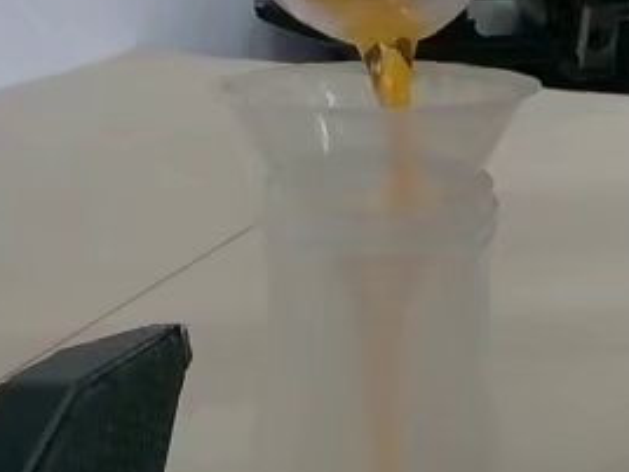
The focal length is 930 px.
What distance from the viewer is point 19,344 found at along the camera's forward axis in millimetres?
408

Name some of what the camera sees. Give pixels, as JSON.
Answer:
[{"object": "clear funnel", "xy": [379, 116]}]

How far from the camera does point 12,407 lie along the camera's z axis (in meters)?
0.07

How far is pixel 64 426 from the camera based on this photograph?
0.238 feet

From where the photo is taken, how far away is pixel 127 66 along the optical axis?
888 millimetres

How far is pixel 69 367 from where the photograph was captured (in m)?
0.08

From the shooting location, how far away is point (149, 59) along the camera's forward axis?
0.90 meters
